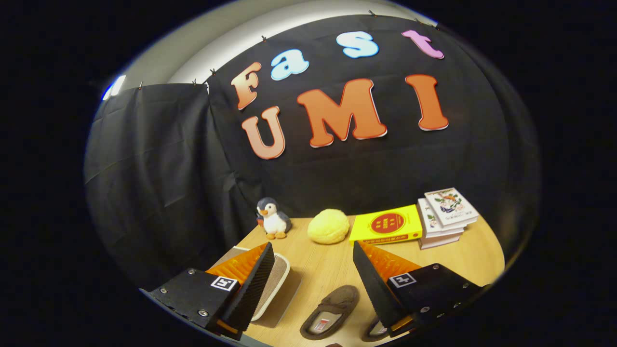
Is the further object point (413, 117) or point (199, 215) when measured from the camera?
point (199, 215)

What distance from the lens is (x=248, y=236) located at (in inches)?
29.35

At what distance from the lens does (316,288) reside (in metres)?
0.358

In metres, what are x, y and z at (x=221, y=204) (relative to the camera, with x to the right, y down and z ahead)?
(-0.628, 0.195, 0.954)

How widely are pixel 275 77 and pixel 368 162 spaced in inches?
28.08

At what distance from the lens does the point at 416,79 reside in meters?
0.424

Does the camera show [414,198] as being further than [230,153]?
No

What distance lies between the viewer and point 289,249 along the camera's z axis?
581mm

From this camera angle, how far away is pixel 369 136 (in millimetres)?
630

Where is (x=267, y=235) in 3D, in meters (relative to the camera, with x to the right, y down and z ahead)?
(-0.211, 0.302, 0.682)

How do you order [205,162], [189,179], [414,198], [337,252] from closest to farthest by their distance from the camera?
1. [337,252]
2. [414,198]
3. [189,179]
4. [205,162]

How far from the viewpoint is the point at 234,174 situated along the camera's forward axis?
103.6 cm

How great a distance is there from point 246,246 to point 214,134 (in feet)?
2.866

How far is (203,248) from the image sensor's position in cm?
71.6

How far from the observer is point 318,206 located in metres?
0.897

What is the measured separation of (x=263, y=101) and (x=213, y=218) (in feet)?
2.969

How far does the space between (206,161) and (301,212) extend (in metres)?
0.764
